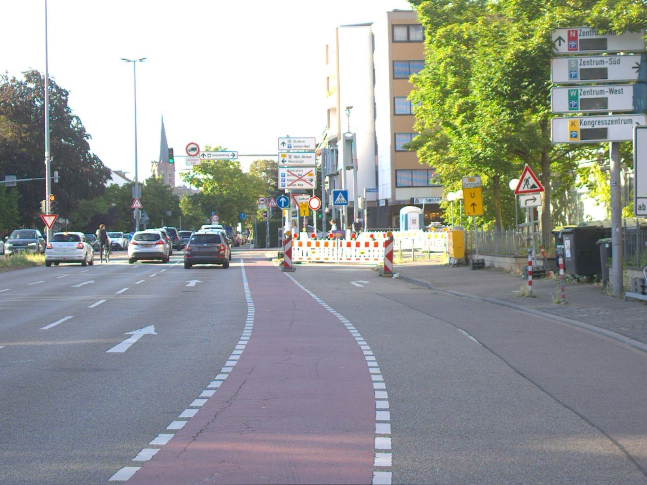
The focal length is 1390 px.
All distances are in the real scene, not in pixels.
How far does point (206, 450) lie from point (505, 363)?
22.2 ft

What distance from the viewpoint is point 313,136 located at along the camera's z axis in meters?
70.7

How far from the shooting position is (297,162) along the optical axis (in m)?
70.6

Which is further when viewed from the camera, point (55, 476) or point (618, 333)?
point (618, 333)

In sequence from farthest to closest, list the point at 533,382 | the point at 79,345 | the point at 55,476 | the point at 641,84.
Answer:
the point at 641,84 > the point at 79,345 > the point at 533,382 > the point at 55,476

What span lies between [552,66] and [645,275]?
14.8 feet

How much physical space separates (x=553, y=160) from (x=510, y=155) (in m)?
1.90

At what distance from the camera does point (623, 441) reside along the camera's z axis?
33.0 feet

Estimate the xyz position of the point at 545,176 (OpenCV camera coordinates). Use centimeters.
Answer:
(579, -170, 3614)

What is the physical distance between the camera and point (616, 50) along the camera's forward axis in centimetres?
2648

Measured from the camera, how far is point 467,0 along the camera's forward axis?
40827 mm

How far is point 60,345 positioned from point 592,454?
9.83 metres

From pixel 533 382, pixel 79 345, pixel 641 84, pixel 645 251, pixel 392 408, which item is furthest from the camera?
pixel 641 84

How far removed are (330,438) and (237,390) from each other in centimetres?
290

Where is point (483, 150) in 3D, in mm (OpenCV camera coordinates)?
(4714, -2688, 41005)

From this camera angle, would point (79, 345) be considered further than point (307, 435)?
Yes

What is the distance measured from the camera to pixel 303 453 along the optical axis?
9.40m

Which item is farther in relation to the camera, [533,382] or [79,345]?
[79,345]

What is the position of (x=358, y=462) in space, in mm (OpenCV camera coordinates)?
(226, 1425, 9029)

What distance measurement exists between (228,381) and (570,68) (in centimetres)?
1487

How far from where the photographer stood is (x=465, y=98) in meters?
40.9

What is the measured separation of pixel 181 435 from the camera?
10222mm

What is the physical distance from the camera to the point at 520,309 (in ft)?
82.4
